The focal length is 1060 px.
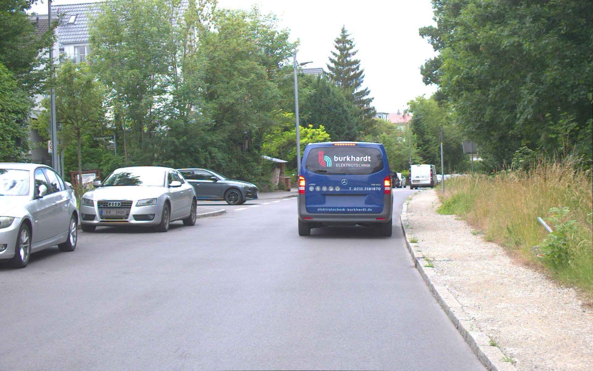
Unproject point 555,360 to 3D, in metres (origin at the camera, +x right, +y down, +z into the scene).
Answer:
(1.93, 1.31, 7.83)

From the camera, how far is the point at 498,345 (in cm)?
838

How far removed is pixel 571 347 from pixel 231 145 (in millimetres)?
47913

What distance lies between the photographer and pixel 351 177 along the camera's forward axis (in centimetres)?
1996

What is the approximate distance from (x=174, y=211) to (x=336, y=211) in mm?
4057

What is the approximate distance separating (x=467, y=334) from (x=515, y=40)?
2568 cm

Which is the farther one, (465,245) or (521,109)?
(521,109)

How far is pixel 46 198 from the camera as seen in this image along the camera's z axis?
15.1m

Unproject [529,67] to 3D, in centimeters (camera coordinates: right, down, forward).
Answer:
(796, -383, 3590)

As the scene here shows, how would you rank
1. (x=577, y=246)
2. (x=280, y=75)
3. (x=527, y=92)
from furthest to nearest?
(x=280, y=75) → (x=527, y=92) → (x=577, y=246)

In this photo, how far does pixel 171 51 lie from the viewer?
163 ft

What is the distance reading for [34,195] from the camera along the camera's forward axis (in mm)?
16006

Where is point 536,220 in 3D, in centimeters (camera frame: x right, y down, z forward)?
(349, 55, 1524)

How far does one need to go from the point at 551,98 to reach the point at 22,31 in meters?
16.8

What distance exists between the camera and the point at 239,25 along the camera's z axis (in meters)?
51.7

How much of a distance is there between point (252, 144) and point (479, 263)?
46818mm

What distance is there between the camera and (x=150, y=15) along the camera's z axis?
50643 mm

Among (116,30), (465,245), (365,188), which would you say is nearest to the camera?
(465,245)

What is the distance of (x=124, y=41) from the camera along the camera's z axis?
5142cm

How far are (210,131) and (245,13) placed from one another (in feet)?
42.0

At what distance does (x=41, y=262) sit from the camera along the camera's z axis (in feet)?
50.2

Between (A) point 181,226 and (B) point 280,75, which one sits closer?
(A) point 181,226

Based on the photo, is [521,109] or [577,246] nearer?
[577,246]
